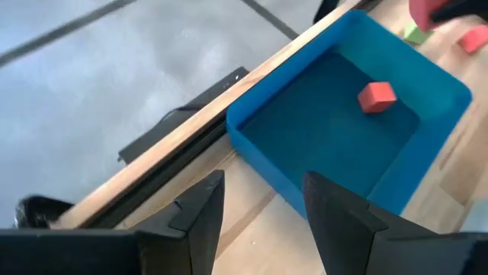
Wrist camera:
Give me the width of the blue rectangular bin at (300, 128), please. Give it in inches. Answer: 7.7
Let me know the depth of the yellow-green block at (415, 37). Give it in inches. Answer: 15.9
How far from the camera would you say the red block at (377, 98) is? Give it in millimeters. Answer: 319
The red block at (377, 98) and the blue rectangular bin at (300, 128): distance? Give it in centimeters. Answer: 10.7
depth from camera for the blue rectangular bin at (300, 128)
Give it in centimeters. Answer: 32.0
